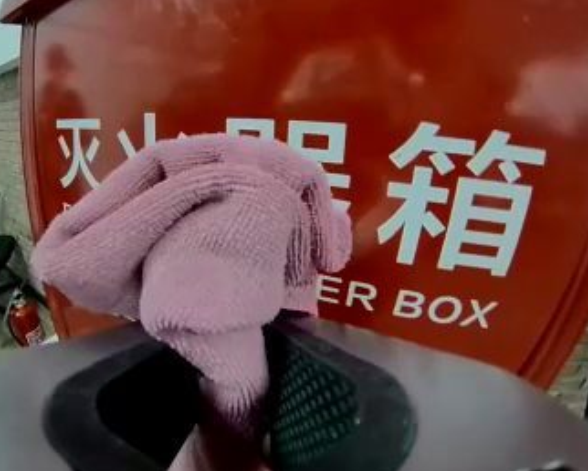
3D distance between the box at pixel (442, 22) and the cloth at pixel (198, 232) - 8.9 centimetres
range the spot at (6, 62) to the spot at (6, 136) - 53.9 centimetres
viewer distance to the box at pixel (442, 22) - 6.0 centimetres
